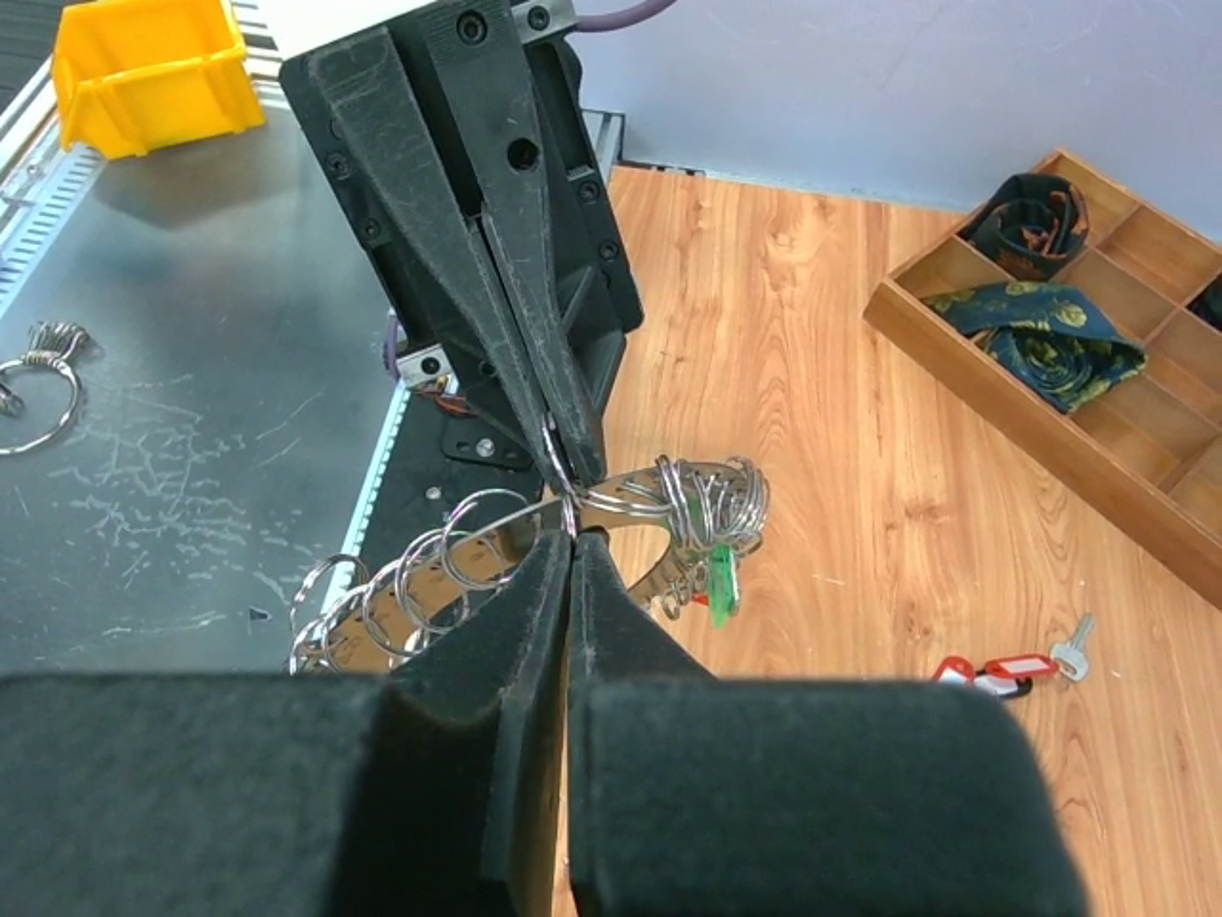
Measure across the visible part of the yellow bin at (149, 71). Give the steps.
Real size ≈ 16.9 cm
Edges: (56, 86), (243, 59)
Size in the image = √((243 - 56)² + (86 - 59)²) = 189 px
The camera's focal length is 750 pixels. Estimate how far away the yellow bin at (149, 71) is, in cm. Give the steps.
Depth = focal length × real size / size in the image = 750 × 16.9 / 189 = 67.1 cm
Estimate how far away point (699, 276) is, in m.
0.655
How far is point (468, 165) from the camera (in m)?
0.184
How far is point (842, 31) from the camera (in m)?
0.640
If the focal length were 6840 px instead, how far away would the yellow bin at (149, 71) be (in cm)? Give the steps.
Depth = focal length × real size / size in the image = 6840 × 16.9 / 189 = 611.6 cm
